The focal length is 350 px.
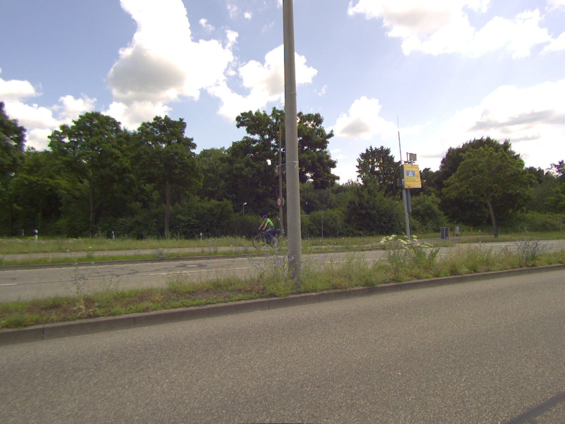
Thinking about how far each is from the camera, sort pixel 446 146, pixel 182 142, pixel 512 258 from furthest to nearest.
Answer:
pixel 446 146 > pixel 182 142 > pixel 512 258

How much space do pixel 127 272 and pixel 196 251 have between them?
521 centimetres

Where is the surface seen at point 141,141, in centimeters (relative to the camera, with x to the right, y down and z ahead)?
(-1345, -641, 3311)

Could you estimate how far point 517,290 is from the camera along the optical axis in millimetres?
7024

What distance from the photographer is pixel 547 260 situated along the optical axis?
1055 centimetres

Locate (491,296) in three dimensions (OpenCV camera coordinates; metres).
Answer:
(3.93, 1.53, 6.54)

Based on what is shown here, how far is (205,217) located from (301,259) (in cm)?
2860

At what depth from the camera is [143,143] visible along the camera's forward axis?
33.2 meters

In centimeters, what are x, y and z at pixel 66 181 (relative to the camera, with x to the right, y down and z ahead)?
(-2754, -373, 4428)

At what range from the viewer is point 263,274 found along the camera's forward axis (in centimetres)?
639

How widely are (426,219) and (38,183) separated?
48222 millimetres

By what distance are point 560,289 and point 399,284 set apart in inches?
132

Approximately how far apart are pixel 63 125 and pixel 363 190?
32.2 meters

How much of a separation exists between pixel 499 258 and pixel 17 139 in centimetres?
3984

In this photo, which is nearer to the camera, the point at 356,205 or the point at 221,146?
the point at 356,205

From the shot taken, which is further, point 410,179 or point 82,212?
point 82,212

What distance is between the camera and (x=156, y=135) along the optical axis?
32814mm

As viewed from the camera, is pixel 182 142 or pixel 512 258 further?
pixel 182 142

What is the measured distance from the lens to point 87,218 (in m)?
41.8

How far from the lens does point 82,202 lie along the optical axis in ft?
140

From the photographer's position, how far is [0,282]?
26.0ft

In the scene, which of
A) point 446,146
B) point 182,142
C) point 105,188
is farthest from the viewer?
point 446,146

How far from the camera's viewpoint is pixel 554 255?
10.9 m
